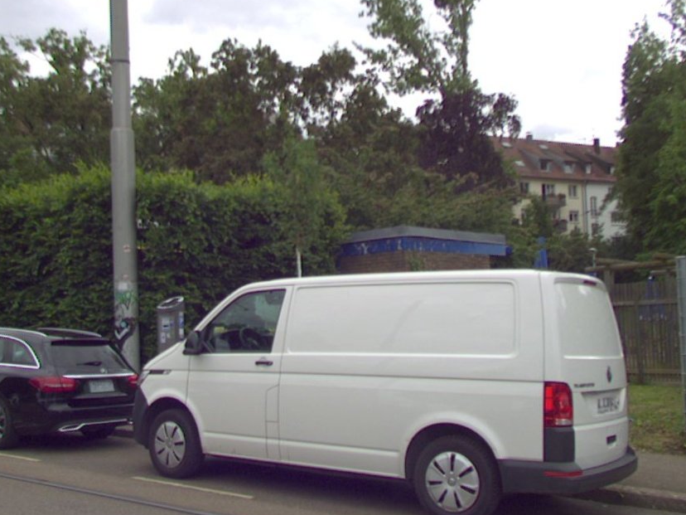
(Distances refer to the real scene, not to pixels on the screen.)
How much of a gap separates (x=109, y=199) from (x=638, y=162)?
5733cm

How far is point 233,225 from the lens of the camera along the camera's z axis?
596 inches

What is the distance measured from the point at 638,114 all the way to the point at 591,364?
65.1 m

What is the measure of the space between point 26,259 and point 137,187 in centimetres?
306

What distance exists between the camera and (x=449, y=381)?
6328 mm

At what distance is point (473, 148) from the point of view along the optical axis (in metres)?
53.4

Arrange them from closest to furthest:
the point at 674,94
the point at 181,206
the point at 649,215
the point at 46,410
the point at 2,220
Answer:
the point at 46,410 → the point at 674,94 → the point at 181,206 → the point at 2,220 → the point at 649,215

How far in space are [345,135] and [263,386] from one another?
26103mm

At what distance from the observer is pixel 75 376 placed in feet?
30.5

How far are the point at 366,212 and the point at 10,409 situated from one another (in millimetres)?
16972

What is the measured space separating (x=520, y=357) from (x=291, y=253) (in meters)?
10.4

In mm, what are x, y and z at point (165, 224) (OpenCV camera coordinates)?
(-3038, -552, 13937)

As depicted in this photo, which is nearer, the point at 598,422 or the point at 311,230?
the point at 598,422

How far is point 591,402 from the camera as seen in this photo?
618cm

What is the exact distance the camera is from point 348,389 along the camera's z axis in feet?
22.3

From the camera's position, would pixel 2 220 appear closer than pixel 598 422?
No

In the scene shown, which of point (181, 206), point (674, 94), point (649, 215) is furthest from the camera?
point (649, 215)

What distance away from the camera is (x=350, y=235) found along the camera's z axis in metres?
17.2

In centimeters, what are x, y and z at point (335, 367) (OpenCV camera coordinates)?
(-7, 90, 689)

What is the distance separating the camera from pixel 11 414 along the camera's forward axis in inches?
367

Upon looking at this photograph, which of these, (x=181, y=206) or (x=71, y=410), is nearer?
(x=71, y=410)

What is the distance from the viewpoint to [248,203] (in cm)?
1538

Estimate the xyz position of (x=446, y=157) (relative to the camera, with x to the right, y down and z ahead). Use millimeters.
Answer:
(6725, -6315, 55603)
